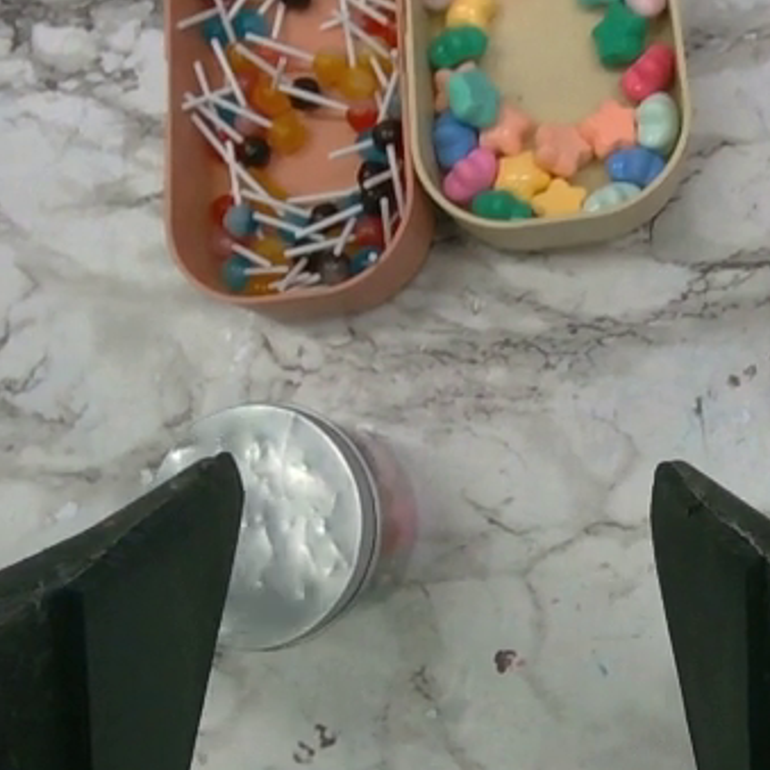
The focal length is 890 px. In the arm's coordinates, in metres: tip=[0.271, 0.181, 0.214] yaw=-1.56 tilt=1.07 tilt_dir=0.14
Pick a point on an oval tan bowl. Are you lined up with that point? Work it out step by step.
Oval tan bowl: at (541, 62)
Where the gripper would land if it went straight down: (580, 514)
Offset right in the picture ≈ -0.008 m
Offset up in the picture ≈ 0.184 m
Picture right, in the arm's axes = (cos(yaw), sin(yaw)) = (cos(-1.56), sin(-1.56)) = (0.011, -1.000)
Picture up, in the arm's axes = (-sin(yaw), cos(yaw)) = (1.000, 0.011)
Move = offset right × picture right + offset up × picture up = -0.008 × (0.011, -1.000) + 0.184 × (1.000, 0.011) = (0.184, 0.010) m
Target = tip + move = (0.271, 0.181) + (0.184, 0.010) = (0.455, 0.191) m
Length of the move = √(0.184² + 0.010²) = 0.184 m
Lined up (within 0.02 m)? 0.184 ≥ 0.02, so no
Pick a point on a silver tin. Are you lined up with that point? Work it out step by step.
Silver tin: at (310, 543)
Where the gripper would land if it went straight down: (580, 514)
Offset right in the picture ≈ -0.081 m
Offset up in the picture ≈ -0.009 m
Picture right, in the arm's axes = (cos(yaw), sin(yaw)) = (cos(-1.56), sin(-1.56)) = (0.011, -1.000)
Picture up, in the arm's axes = (-sin(yaw), cos(yaw)) = (1.000, 0.011)
Move = offset right × picture right + offset up × picture up = -0.081 × (0.011, -1.000) + (-0.009) × (1.000, 0.011) = (-0.010, 0.081) m
Target = tip + move = (0.271, 0.181) + (-0.010, 0.081) = (0.261, 0.262) m
Length of the move = √((-0.010)² + 0.081²) = 0.082 m
Lined up (within 0.02 m)? 0.082 ≥ 0.02, so no
